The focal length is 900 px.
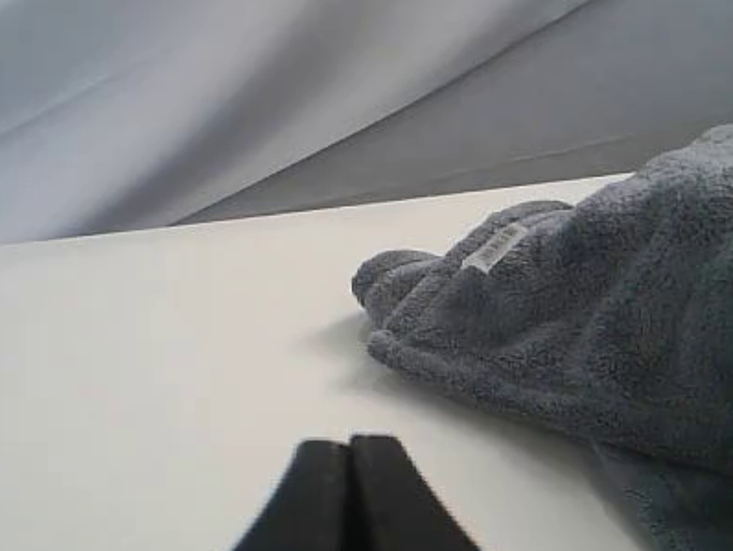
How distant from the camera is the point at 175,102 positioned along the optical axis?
3.666ft

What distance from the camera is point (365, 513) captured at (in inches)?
3.74

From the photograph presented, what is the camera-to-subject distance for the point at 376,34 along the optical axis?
1.079 m

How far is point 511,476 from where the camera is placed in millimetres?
416

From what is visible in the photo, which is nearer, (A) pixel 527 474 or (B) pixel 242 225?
(A) pixel 527 474

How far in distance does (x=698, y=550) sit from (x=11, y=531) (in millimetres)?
312

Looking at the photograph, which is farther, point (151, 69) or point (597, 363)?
point (151, 69)

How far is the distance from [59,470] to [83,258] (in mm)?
273

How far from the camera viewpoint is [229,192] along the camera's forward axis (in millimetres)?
1174

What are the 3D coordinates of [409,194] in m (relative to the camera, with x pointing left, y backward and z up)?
(-0.056, -1.170, 0.104)

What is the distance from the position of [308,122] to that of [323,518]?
1.060 metres

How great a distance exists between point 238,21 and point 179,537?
0.783 metres

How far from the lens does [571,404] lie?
400mm

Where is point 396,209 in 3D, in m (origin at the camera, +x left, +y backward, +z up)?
(-0.023, -0.699, 0.051)

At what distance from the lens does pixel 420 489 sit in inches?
3.84

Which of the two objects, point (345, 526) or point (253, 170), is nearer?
point (345, 526)

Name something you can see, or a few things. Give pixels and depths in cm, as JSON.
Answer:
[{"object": "towel", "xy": [713, 321], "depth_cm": 33.8}]

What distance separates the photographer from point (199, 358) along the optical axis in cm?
55.1
